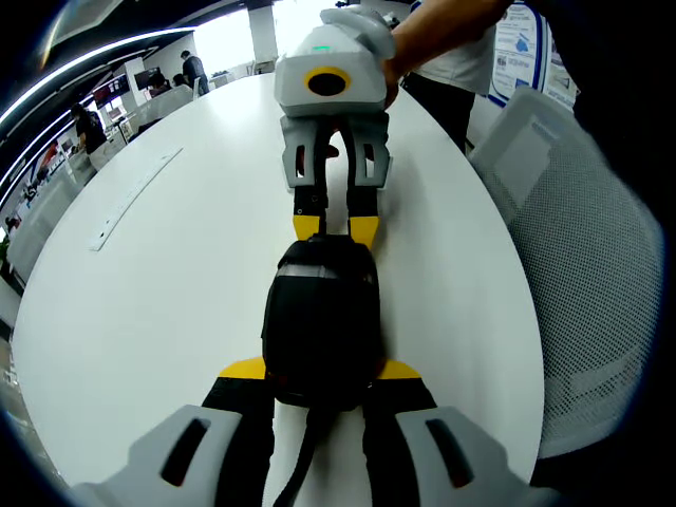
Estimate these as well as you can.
How far off is the spot at <146, 183> from whoever took this picture?
[A] 603 mm
[B] 157 mm
[C] 308 mm
[C]

The spot at <346, 125> and the spot at <480, 154>: which is further from the camera?
[A] the spot at <480, 154>
[B] the spot at <346, 125>
[A]

Where along the depth axis is the spot at <296, 211>, counting from the camera?
[A] 241 mm
[B] 74 mm
[C] 109 mm
[D] 162 mm
[D]

I need to know if the spot at <356, 181> is closer than 80 mm to the camera.
[A] Yes
[B] No
[B]

